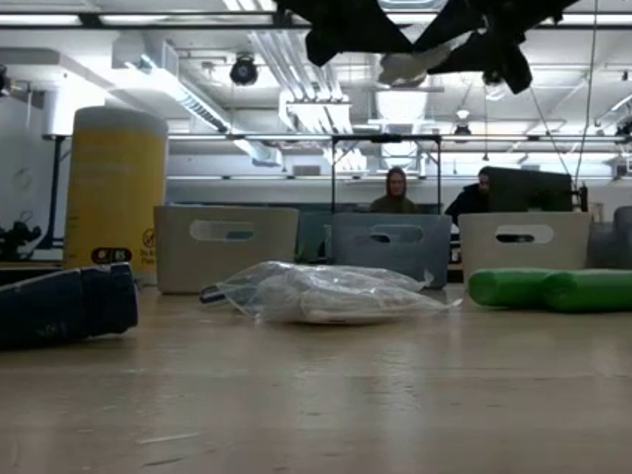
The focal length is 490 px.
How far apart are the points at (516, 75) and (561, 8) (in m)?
0.08
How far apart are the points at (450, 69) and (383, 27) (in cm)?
8.4
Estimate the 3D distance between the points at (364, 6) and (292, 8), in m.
0.07
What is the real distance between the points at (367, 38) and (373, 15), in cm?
2.6
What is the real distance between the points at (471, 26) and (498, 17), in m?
0.03
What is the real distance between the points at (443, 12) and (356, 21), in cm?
8.9
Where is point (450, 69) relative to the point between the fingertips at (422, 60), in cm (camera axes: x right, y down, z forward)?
3.1, 0.9, 0.2
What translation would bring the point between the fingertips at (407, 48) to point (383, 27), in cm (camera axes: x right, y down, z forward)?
-2.6, -1.5, -2.1
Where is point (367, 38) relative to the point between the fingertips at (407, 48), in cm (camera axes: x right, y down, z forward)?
-4.3, -0.3, -2.5
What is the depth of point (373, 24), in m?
0.51
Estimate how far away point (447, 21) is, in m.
0.49
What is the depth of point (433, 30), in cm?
49.8
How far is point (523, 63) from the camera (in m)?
0.53
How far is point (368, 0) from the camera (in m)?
0.51
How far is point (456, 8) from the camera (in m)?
0.49
